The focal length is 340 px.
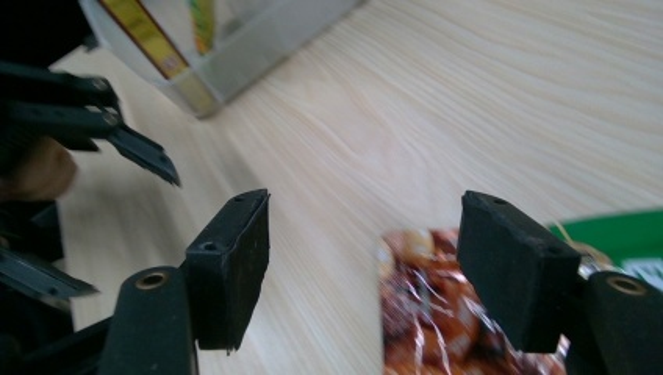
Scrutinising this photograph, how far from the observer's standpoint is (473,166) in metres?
0.207

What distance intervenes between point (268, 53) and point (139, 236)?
186 millimetres

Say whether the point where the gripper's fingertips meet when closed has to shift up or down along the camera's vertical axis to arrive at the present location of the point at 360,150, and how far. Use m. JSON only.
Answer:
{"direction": "up", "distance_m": 0.032}

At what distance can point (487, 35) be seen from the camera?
26.1cm

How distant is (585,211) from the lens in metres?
0.175

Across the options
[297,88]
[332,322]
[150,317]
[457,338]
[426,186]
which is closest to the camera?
[150,317]

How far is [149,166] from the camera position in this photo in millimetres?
191

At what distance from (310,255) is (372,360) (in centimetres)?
6.9

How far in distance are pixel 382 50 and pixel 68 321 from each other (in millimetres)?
334

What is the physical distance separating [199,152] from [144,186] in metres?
0.055

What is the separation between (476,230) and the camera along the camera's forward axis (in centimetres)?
8.9

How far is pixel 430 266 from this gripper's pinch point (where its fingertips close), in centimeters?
8.4

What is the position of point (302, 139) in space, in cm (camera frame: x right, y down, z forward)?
(-2.2, -3.7, 26.2)

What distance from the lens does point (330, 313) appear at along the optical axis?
18.7 cm

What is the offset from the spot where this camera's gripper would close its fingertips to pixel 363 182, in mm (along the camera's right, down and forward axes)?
(12, -10, 112)

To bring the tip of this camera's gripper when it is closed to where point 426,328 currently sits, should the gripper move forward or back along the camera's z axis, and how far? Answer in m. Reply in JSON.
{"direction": "forward", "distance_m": 0.049}

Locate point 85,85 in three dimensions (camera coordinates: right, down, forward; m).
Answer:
(-0.136, -0.057, 0.186)

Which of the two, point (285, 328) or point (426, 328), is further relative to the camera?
point (285, 328)

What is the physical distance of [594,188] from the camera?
0.588 feet

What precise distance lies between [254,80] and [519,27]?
0.223 meters

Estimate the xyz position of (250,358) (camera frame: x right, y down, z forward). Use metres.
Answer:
(-0.044, 0.095, 0.187)

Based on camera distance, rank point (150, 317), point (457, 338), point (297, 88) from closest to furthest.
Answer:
point (150, 317) < point (457, 338) < point (297, 88)

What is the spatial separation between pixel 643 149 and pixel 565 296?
0.174 meters

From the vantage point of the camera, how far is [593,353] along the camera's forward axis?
60mm

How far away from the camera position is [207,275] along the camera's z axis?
0.066m

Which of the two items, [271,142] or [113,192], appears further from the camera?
[113,192]

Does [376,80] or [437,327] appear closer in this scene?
[437,327]
